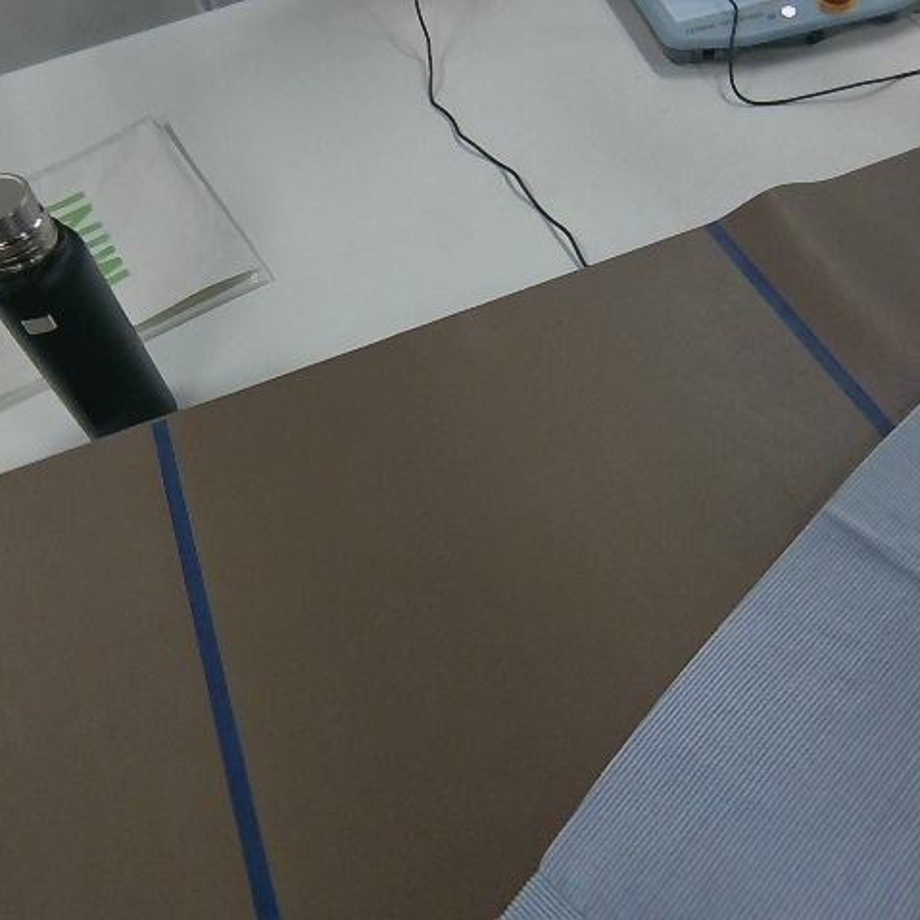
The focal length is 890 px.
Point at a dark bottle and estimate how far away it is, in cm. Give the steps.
Position in the image: (39, 277)
Edge pixels: (14, 335), (102, 276)
Span in the image = sqrt((102 - 14)^2 + (335 - 276)^2) = 106 px
Actual span ≈ 6.9 cm
Distance from the camera = focal length * actual span / span in the image = 890 * 6.9 / 106 = 57.9 cm
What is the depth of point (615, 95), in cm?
89.2
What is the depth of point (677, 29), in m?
0.89
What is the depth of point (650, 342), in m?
0.57
